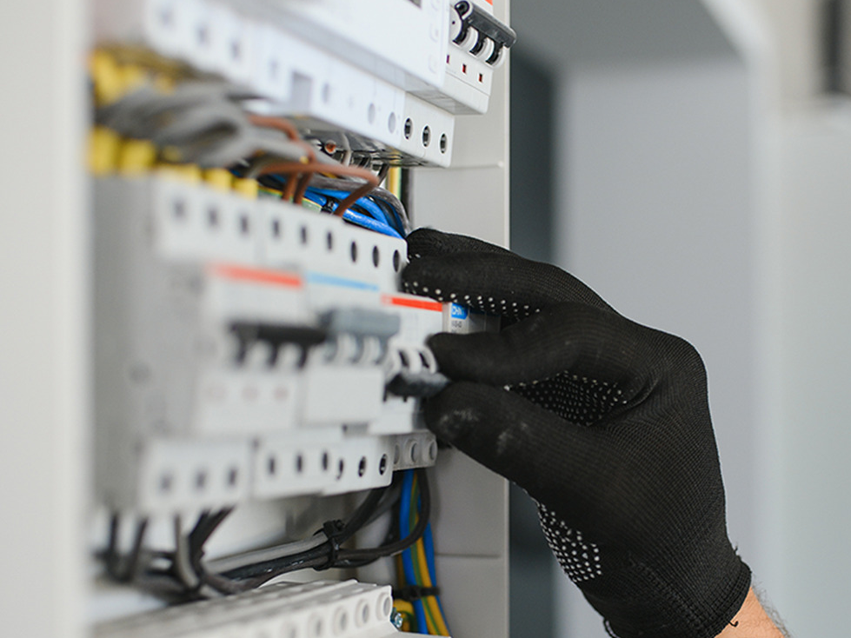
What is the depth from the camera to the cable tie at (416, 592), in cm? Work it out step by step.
Edges: (392, 593), (438, 594)
True size across the view ≈ 3.0 cm
Size in pixels = √((438 - 392)² + (594 - 593)²) = 46 px
Focal length ≈ 1000 px
Depth = focal length · true size / size in pixels = 1000 · 3.0 / 46 = 65.2 cm
